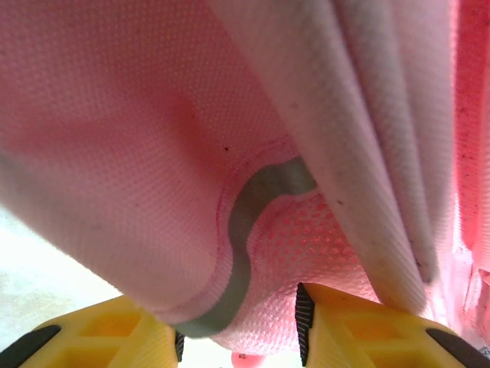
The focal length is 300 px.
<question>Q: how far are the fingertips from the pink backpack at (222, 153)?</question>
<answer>Roughly 1.9in.</answer>
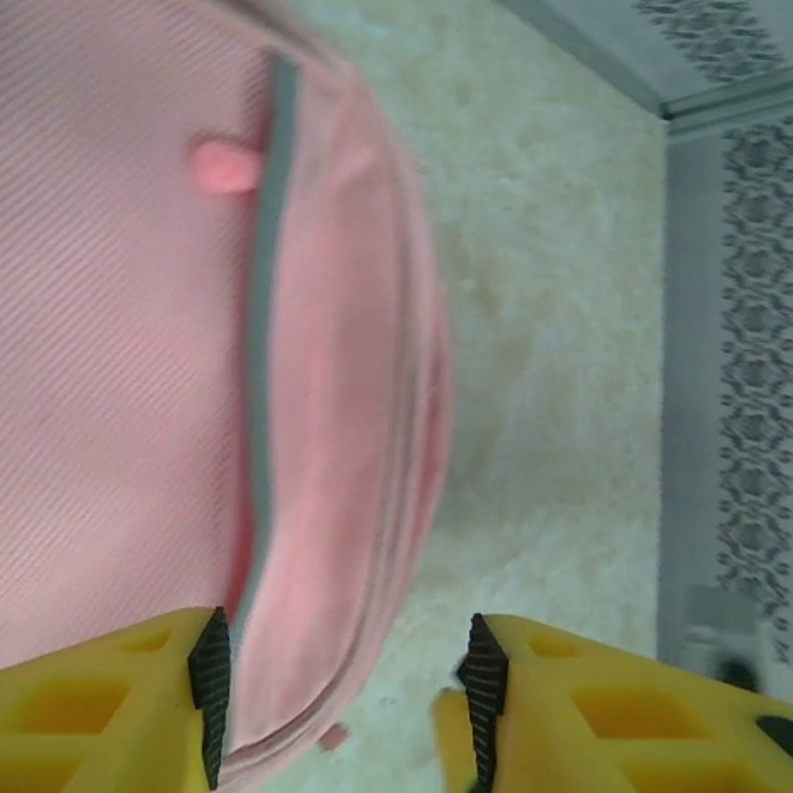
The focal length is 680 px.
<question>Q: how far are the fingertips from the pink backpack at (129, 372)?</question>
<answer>Roughly 5.5in.</answer>
